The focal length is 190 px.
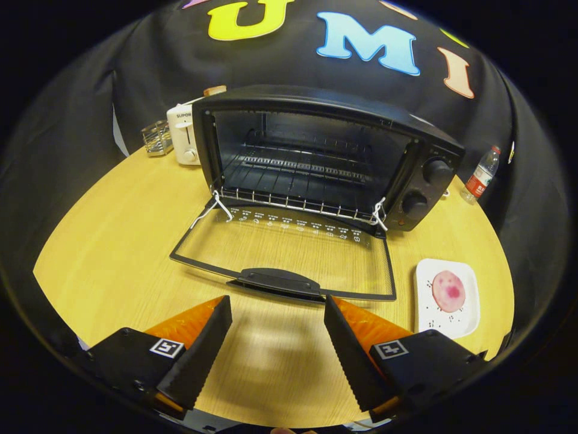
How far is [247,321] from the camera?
7.06 inches

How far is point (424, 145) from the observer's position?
16.2cm

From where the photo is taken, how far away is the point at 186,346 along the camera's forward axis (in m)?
0.062

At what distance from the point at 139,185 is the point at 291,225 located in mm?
417

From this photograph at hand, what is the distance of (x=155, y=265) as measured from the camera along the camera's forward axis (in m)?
0.225

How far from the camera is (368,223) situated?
0.289 metres

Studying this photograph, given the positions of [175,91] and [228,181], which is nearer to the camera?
[228,181]

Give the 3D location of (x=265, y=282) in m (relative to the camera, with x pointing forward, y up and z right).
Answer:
(0.190, -0.078, -0.024)

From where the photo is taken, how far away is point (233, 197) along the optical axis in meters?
0.292

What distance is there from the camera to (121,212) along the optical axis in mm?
315

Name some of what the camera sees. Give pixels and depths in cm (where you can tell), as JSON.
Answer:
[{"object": "white toaster", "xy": [182, 135], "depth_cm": 33.4}, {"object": "small shiny metal holder", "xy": [157, 138]}, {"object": "clear bottle", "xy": [481, 176]}, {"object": "round wooden table", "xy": [133, 242], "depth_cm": 25.6}, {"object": "white square plate", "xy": [447, 298]}]

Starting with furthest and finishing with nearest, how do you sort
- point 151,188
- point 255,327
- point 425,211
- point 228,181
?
point 151,188 > point 228,181 > point 425,211 > point 255,327

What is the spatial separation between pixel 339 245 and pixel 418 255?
0.140m

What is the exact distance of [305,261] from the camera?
0.820ft

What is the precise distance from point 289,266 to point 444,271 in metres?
0.255

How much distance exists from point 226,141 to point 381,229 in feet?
0.903

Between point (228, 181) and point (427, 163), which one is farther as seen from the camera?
point (228, 181)

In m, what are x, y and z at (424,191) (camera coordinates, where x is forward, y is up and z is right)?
(0.208, 0.039, 0.180)
